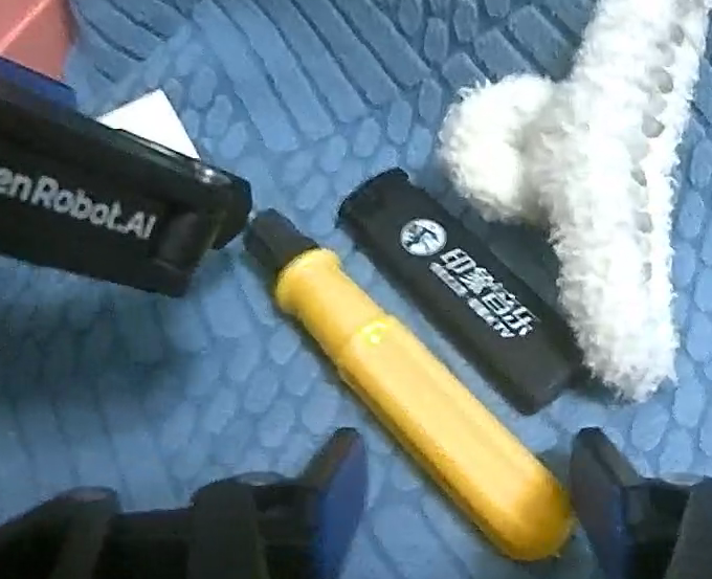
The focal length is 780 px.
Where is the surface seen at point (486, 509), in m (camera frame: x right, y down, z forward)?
(0.025, 0.044, 0.147)

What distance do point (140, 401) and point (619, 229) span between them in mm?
122

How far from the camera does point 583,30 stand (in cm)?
16.2

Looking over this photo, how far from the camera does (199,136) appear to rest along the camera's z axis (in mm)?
227

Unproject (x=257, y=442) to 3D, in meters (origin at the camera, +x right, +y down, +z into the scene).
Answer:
(-0.024, 0.036, 0.179)

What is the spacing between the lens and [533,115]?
171mm

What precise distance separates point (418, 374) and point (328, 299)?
2.8 centimetres

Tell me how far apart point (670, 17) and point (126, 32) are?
0.172 metres

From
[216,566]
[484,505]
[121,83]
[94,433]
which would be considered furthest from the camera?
[121,83]

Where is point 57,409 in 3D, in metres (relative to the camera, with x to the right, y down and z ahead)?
(-0.079, 0.031, 0.190)

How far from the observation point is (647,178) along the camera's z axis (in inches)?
6.17

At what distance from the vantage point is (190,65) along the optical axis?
0.219 m

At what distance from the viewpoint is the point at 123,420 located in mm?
186

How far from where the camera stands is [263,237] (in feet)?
0.637

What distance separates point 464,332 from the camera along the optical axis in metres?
0.178

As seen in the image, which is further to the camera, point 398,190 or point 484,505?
point 398,190

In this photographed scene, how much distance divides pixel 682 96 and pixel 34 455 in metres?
0.180

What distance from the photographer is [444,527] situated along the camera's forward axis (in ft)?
0.529

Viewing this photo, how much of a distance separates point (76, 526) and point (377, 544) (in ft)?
0.302

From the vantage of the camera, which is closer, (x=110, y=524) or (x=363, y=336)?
(x=110, y=524)

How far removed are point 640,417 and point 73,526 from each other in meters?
0.133

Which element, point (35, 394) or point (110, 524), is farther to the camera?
point (35, 394)

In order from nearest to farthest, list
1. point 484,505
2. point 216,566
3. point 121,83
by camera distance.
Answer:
point 216,566, point 484,505, point 121,83
